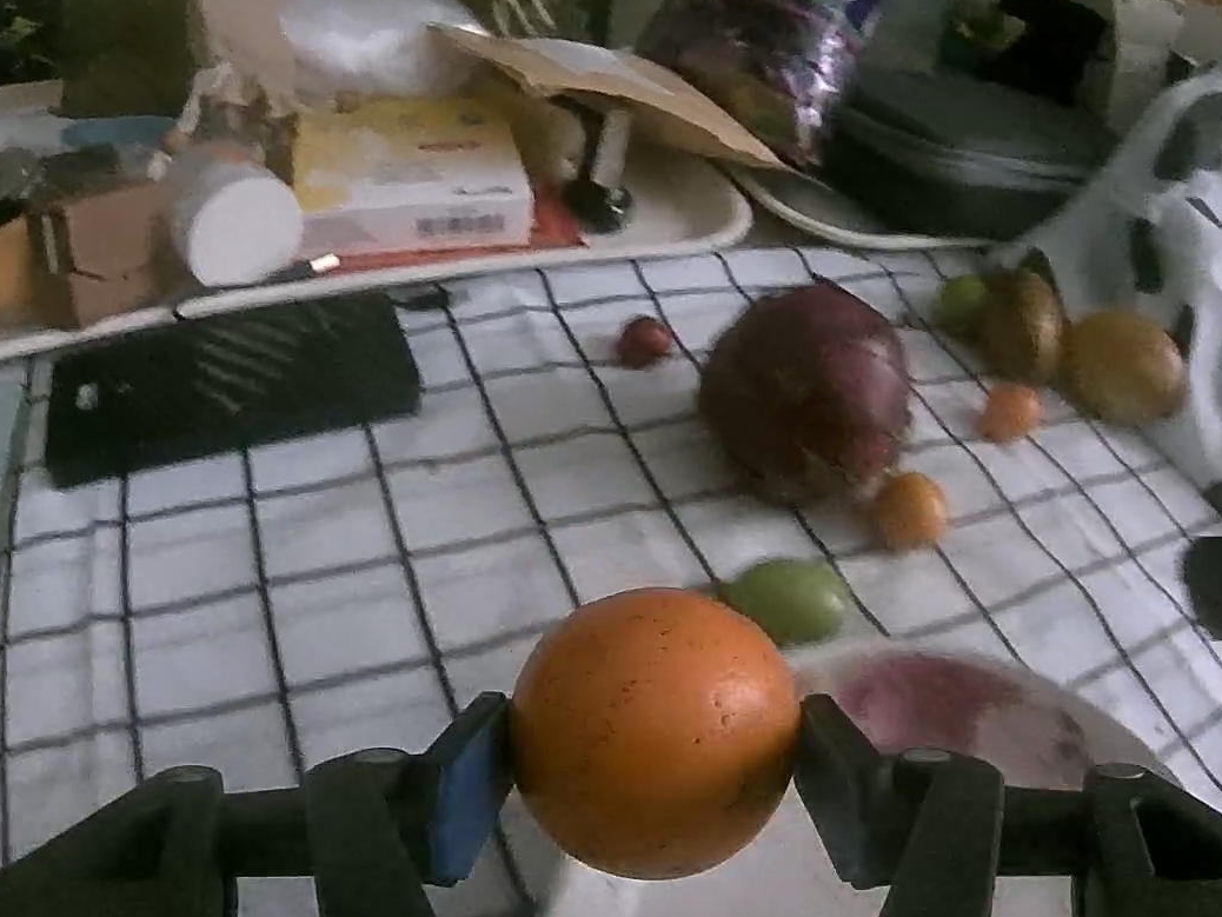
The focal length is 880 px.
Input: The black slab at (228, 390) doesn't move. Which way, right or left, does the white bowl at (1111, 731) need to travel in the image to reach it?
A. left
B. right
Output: A. left
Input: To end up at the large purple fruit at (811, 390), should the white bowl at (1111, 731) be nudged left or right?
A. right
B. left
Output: B. left
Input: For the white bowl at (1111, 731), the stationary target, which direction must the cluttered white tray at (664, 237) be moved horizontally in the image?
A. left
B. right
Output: B. right
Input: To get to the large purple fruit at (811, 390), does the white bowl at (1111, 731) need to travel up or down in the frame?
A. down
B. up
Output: B. up
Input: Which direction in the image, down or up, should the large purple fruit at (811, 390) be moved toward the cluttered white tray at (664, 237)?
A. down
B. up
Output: B. up
